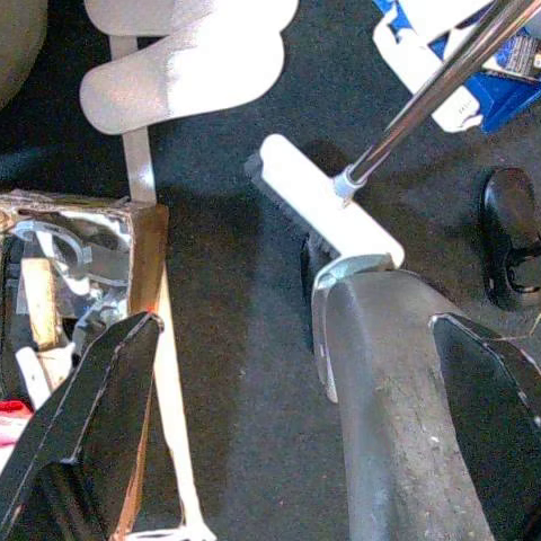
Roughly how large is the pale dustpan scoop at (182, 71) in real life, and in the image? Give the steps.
True span ≈ 26.4 cm
Edges: (80, 97), (283, 46)
Apparent span = √((283 - 80)² + (97 - 46)²) = 209 px
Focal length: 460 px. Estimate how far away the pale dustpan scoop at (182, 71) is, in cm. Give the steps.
Depth = focal length · true span / apparent span = 460 · 26.4 / 209 = 58.1 cm
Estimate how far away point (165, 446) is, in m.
0.665
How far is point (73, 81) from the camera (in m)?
0.583
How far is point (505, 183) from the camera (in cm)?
59.9
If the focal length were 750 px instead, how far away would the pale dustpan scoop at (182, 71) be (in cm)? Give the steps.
Depth = focal length · true span / apparent span = 750 · 26.4 / 209 = 94.7 cm
